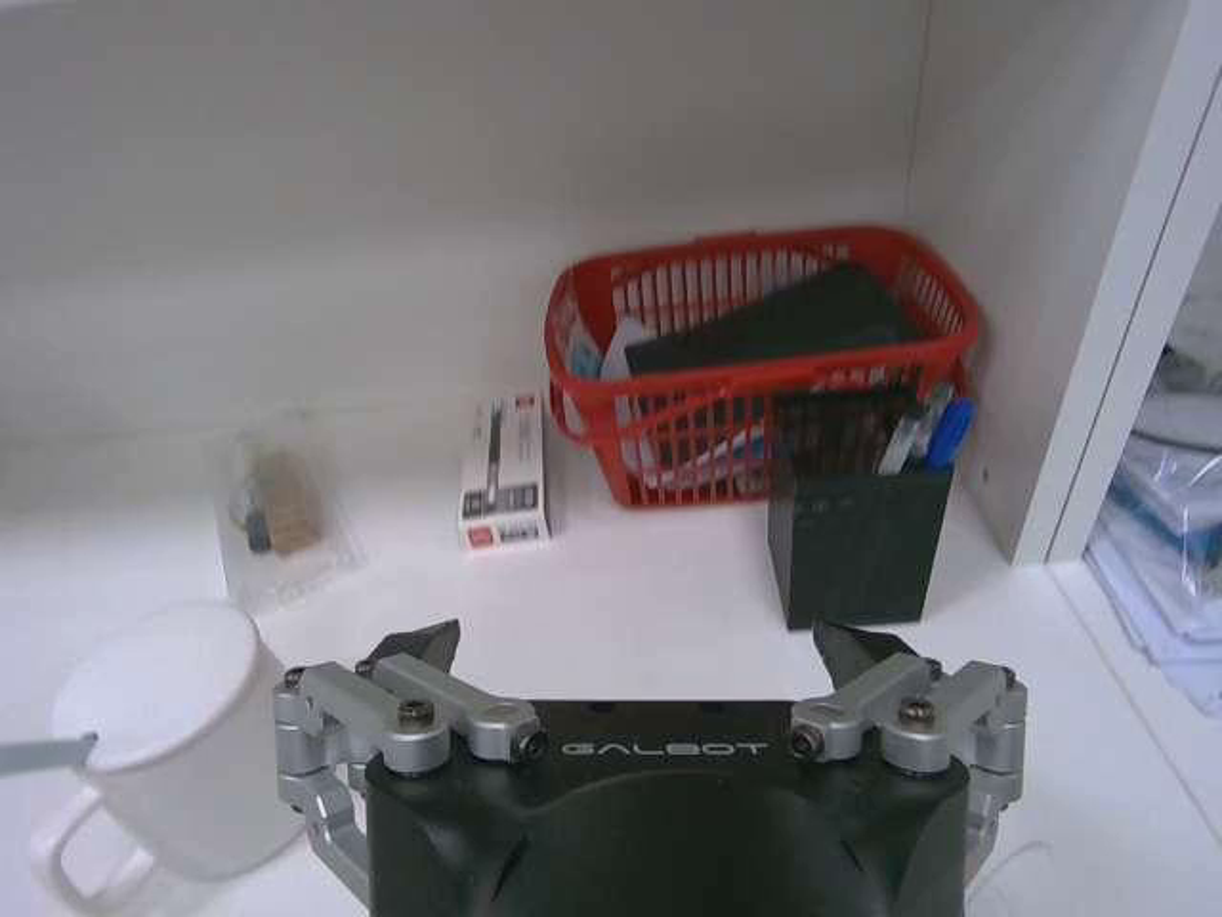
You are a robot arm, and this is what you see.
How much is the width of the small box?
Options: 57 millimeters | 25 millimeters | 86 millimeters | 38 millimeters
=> 57 millimeters
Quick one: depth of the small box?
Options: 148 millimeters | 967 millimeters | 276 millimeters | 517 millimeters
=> 517 millimeters
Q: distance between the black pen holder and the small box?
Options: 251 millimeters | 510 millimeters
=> 251 millimeters
